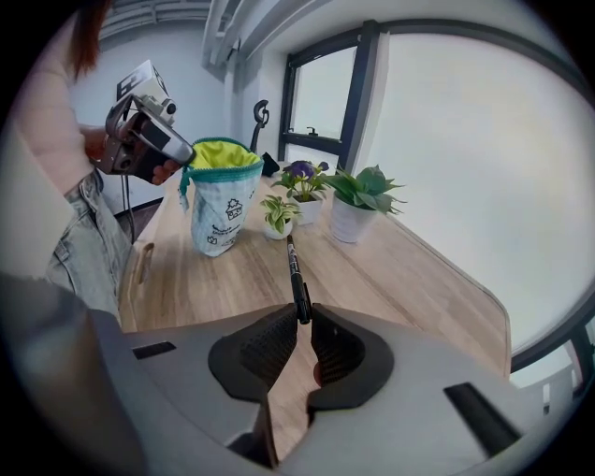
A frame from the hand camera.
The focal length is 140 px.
### Looking at this photo, what's the depth of the point at (x=369, y=252)?
(A) 0.296 meters
(B) 0.465 meters
(C) 0.731 meters
A

### Looking at this photo, what's the depth of the point at (x=298, y=157)?
(A) 0.667 meters
(B) 5.017 meters
(C) 2.561 meters
(D) 1.307 meters
D

### Looking at this photo, what's the depth of the point at (x=232, y=116)?
(A) 0.432 meters
(B) 1.442 meters
(C) 0.236 meters
(D) 0.789 meters
B

